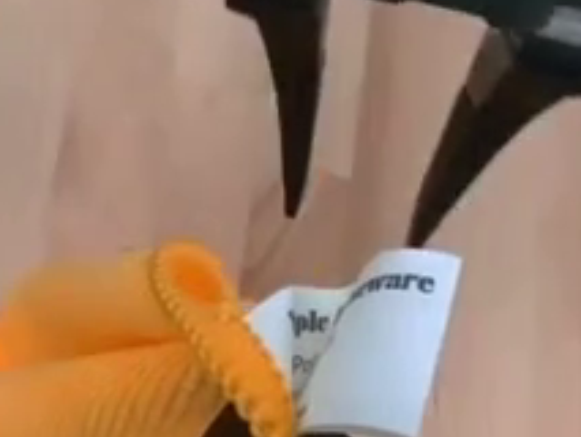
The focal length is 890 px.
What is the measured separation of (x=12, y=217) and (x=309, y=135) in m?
0.164

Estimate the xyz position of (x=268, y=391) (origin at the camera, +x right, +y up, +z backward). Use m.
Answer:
(-0.003, -0.020, -0.102)

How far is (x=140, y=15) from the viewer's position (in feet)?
1.438

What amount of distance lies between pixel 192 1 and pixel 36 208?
0.425 ft

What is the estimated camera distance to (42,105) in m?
0.418

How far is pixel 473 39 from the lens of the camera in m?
0.467

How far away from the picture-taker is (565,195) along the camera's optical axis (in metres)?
0.454

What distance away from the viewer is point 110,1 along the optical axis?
0.437 metres

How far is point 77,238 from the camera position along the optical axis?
405mm

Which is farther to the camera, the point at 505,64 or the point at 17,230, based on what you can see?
the point at 17,230

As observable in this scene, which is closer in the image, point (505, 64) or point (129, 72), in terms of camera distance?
point (505, 64)

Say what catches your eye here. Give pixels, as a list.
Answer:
- paper-like tag (355,345)

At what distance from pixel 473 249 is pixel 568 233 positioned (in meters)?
0.050

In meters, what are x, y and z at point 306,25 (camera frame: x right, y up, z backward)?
(0.004, 0.058, -0.278)

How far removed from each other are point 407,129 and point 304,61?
167 mm

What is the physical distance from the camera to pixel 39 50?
1.394 feet

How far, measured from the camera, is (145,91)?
42.9 cm
